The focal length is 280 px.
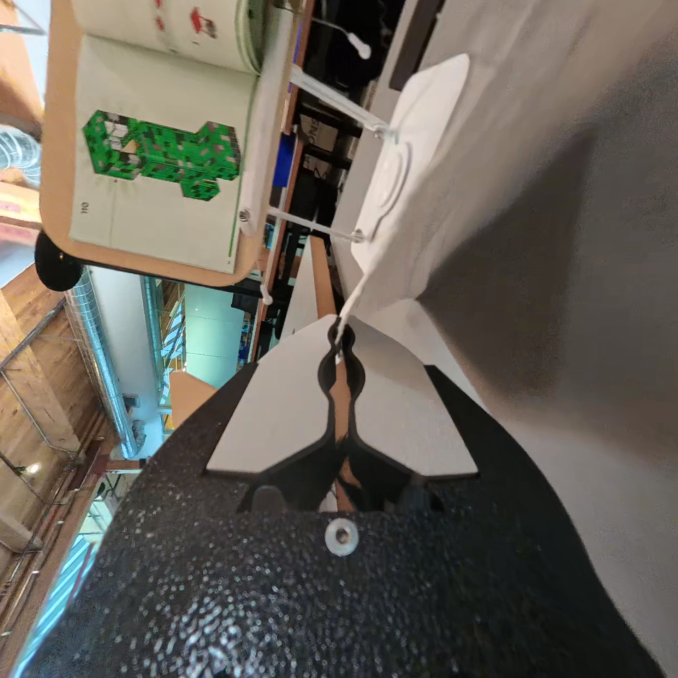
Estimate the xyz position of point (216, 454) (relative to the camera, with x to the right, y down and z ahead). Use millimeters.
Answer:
(-29, 27, 67)

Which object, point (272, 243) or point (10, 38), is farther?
point (10, 38)

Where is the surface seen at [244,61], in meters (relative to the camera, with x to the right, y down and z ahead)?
(-0.083, -0.244, 0.249)

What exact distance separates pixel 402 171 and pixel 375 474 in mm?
345

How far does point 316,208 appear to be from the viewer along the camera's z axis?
212.5cm

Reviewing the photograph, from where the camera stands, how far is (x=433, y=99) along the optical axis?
29.1 centimetres

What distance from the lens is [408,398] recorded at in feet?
0.271

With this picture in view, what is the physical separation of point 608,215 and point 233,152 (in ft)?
1.015

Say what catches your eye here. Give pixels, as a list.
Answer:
- crumpled white printed paper bag [385, 290]

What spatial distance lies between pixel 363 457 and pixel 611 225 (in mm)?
154

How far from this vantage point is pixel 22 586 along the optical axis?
146.75 inches

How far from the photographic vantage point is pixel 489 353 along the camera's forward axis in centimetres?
18.0

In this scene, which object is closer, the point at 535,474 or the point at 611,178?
the point at 535,474

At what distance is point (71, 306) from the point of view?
329.4 centimetres

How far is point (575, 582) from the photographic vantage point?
0.156ft

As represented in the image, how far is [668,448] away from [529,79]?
224 mm

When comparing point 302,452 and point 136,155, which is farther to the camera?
point 136,155

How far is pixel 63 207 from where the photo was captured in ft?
0.987
